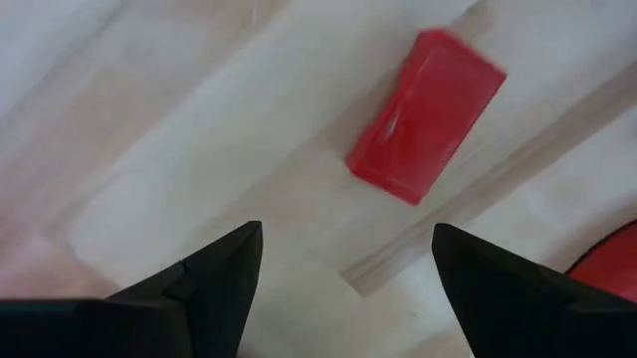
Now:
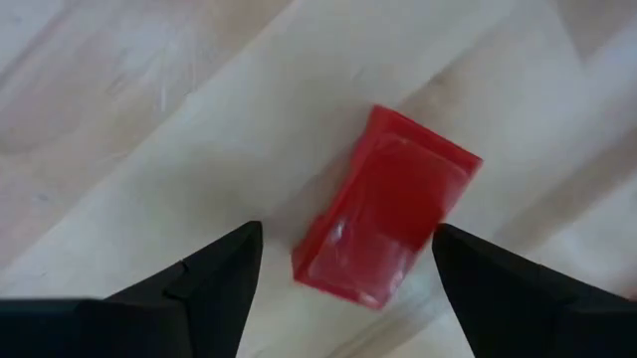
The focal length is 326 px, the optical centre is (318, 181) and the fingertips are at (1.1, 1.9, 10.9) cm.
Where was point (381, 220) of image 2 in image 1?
[424, 122]
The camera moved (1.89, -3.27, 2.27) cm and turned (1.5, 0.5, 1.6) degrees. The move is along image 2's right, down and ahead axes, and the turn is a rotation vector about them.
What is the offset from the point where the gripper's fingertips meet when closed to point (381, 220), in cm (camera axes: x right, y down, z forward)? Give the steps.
Same point in image 1: (424, 122)
Lens distortion: small
Without the rotation = (424, 122) rotated by (-1.5, -0.5, -1.6) degrees = (419, 128)
Shift in y = 128 - 220 = -92 px
Pixels from centre = 128 - 181 = -53 px
Depth = (focal length * move down - pixels from centre * move ahead) / shift = (326 * (-3.27) - (-53) * 2.27) / (-92) = (-1066.02 - (-120.31)) / (-92) = -945.71 / (-92) = 10.3 cm
Right of the camera = (x - centre x) * depth / focal length = (381 - 318) * 10.3 / 326 = 2.0 cm
Down from the camera = (y - centre y) * depth / focal length = (220 - 181) * 10.3 / 326 = 1.2 cm
From the fingertips = (right, down, depth) - fingertips = (2.0, 1.2, 10.3) - (1.1, 1.9, 10.9) = (0.9, -0.7, -0.6) cm
Between the fingers? yes
